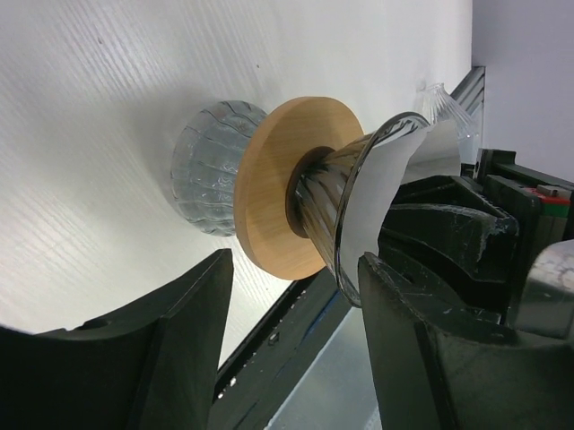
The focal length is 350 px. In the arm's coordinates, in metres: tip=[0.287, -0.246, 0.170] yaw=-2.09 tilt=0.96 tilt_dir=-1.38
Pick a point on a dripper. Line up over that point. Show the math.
Dripper: pixel (345, 206)
Spot straight below the gripper: (139, 198)
Offset right in the image ≈ 0.024 m
Offset up in the image ≈ 0.020 m, after correcting for the viewing angle (in raw pixels, the point is below the landing spot)
Image right, in the arm's axes = (cos(yaw), sin(yaw)) = (cos(-2.09), sin(-2.09)) = (-0.496, -0.868)
Image up, in the arm's axes = (-sin(yaw), cos(yaw)) = (0.868, -0.496)
Move = offset right · image right + offset up · image up = 0.024 · (-0.496, -0.868) + 0.020 · (0.868, -0.496) = (0.005, -0.031) m
Target = tip + move = (0.287, -0.246) + (0.005, -0.031) = (0.292, -0.277) m
Distance to move = √(0.005² + (-0.031)²) = 0.031 m
Lined up to begin with (within 0.02 m)? 0.031 ≥ 0.02, so no
